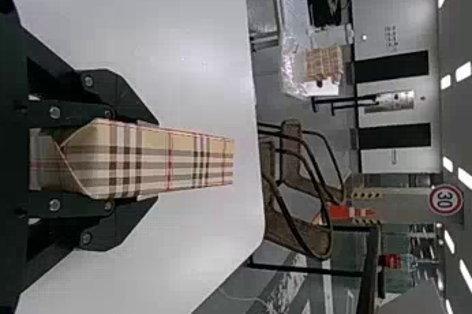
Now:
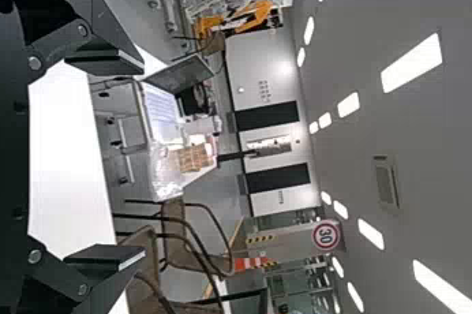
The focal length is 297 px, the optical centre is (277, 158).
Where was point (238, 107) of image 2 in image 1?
[359, 56]
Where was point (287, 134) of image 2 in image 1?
[411, 89]
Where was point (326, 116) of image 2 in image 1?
[466, 67]
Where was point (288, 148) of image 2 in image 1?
[410, 104]
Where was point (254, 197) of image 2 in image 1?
[364, 153]
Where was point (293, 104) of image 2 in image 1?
[424, 54]
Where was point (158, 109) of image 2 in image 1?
[292, 2]
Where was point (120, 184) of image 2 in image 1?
hidden
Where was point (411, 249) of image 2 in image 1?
out of view
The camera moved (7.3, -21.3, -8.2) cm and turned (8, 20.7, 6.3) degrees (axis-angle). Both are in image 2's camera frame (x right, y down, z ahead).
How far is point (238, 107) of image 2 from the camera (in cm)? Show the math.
In image 1: (359, 56)
Lens distortion: small
Corrected for the turn = (359, 56) rotated by (-8, -20.7, -6.3) degrees = (240, 101)
Parallax in y = 101 − 107 = -6 px, too small to triangulate
Depth ≈ 953.0 cm
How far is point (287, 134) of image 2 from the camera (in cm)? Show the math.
In image 1: (411, 89)
Lens distortion: small
Corrected for the turn = (411, 89) rotated by (-8, -20.7, -6.3) degrees = (289, 129)
Parallax in y = 129 − 134 = -5 px, too small to triangulate
Depth ≈ 976.1 cm
